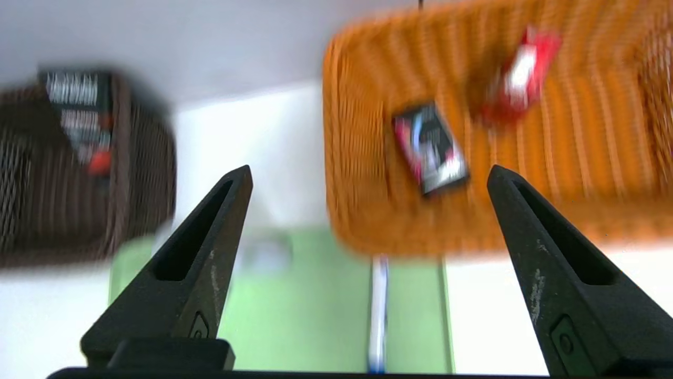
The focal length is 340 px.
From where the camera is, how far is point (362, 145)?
1.072 feet

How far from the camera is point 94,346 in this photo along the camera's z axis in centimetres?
6.4

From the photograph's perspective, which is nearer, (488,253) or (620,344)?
(620,344)

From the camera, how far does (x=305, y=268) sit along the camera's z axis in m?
0.362

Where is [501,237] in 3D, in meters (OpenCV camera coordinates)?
(0.115, 0.031, 0.242)

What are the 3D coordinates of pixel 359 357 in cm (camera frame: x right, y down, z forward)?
(1.9, 15.6, 32.8)

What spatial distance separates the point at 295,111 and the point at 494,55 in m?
0.218

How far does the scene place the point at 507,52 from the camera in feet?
1.021

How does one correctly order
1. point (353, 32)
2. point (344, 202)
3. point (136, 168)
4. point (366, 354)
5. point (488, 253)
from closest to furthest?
point (488, 253)
point (344, 202)
point (353, 32)
point (366, 354)
point (136, 168)

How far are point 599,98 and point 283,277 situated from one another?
0.352 metres

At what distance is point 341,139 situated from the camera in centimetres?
29.2

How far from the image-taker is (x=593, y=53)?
1.014 ft

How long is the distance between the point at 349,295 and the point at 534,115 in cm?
25.0

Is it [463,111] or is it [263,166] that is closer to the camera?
[463,111]

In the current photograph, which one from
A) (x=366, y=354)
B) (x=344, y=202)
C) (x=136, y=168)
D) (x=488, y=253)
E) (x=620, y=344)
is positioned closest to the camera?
(x=620, y=344)

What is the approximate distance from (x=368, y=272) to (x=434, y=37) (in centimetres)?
22.8

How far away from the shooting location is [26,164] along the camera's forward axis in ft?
1.554

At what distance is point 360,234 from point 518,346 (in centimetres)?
17.4

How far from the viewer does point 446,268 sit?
1.073 ft

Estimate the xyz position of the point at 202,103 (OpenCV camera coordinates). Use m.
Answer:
(-0.178, -0.117, 0.444)

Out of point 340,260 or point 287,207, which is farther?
point 287,207

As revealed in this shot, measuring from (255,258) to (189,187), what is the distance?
0.434 ft

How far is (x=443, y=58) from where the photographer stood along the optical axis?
0.324 m
